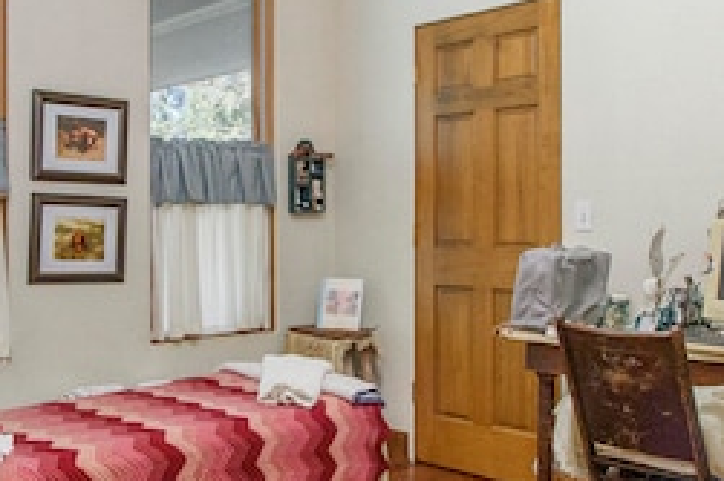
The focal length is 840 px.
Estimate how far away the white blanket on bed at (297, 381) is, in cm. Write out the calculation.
Edge pixels: (259, 370), (330, 370)
Real size: about 26.0 cm
Apparent size = 330 - 259 = 71 px
Depth = focal length * real size / apparent size = 840 * 26.0 / 71 = 307.6 cm
